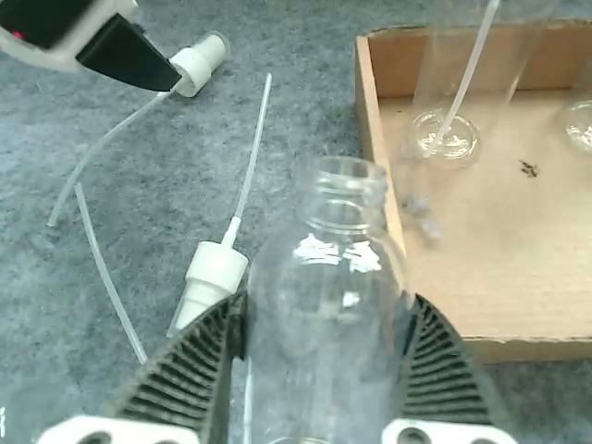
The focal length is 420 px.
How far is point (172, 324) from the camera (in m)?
0.177
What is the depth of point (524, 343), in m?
0.134
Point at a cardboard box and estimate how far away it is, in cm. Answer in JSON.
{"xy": [506, 273], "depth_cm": 18.4}
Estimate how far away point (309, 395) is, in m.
0.102
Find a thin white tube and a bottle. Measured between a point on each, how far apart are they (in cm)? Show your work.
Thin white tube: at (104, 272), depth ≈ 19.3 cm
Bottle: at (331, 300), depth ≈ 9.9 cm
Offset across the image ≈ 9.9 cm
Depth offset = 19.3 − 9.9 = 9.4 cm
Distance = √(offset across the image² + depth offset²) = √(9.9² + 9.4²) = 13.7 cm
